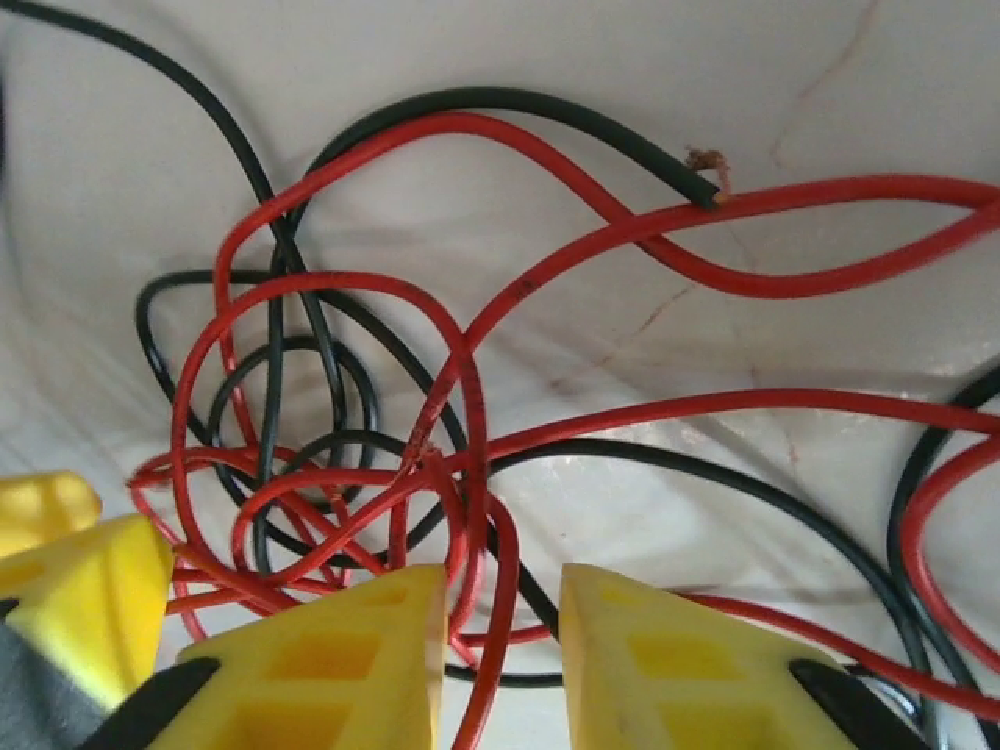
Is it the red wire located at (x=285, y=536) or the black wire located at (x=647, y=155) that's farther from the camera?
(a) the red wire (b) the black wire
(a) the red wire
